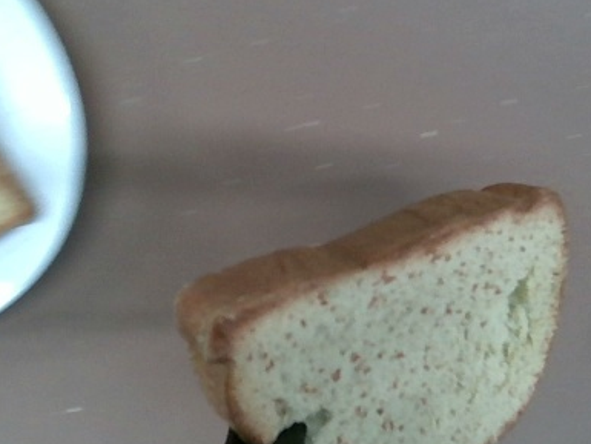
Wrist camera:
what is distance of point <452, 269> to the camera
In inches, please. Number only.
6.7

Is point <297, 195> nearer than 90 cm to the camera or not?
yes

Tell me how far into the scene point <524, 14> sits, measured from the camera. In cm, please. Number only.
34.9

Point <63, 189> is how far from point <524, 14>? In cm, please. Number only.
27.5

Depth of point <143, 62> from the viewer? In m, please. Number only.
0.310

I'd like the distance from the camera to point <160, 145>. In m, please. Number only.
0.327

